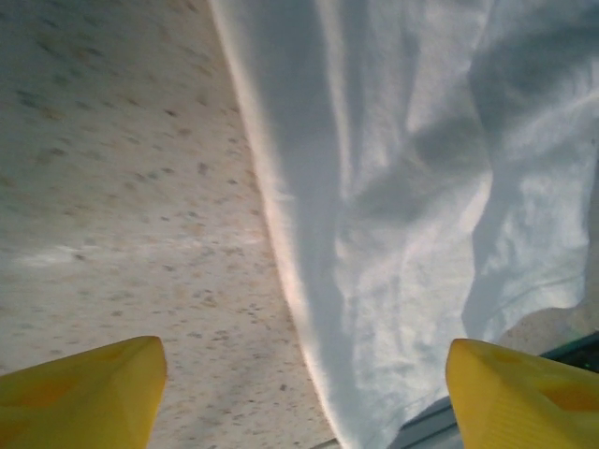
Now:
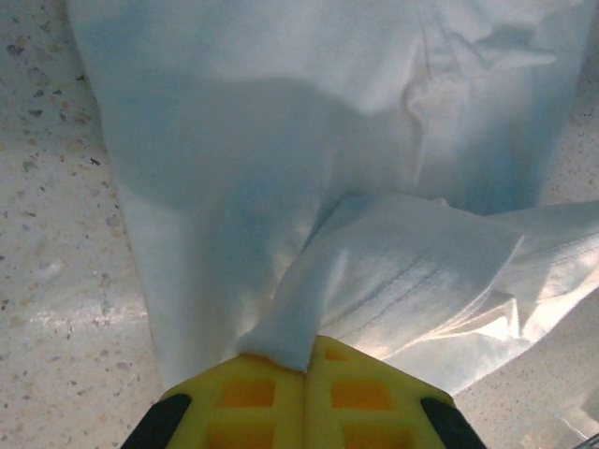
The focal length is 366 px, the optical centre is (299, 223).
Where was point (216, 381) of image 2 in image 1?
on the gripper
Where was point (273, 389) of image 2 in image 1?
on the gripper
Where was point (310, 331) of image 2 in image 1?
moved
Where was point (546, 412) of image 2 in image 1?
out of view
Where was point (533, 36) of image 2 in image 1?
out of view
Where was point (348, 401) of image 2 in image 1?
on the gripper
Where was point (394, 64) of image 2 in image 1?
out of view
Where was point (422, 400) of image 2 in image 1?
on the gripper
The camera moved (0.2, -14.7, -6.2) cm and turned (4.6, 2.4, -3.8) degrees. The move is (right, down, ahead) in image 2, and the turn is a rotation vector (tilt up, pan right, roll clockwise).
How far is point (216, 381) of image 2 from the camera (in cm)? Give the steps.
In image 1: it moves with the camera, so can't triangulate
Estimated depth: about 6.8 cm
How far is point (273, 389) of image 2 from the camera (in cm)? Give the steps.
In image 1: it moves with the camera, so can't triangulate
Estimated depth: about 6.8 cm
